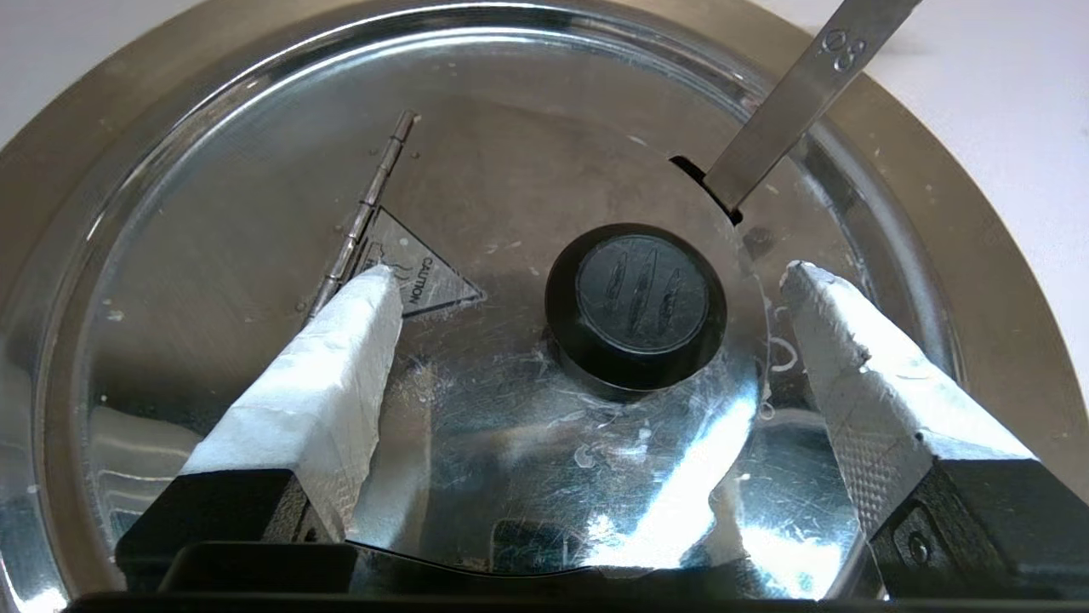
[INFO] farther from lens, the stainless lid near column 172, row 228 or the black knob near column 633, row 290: the stainless lid
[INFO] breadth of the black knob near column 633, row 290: 41 millimeters
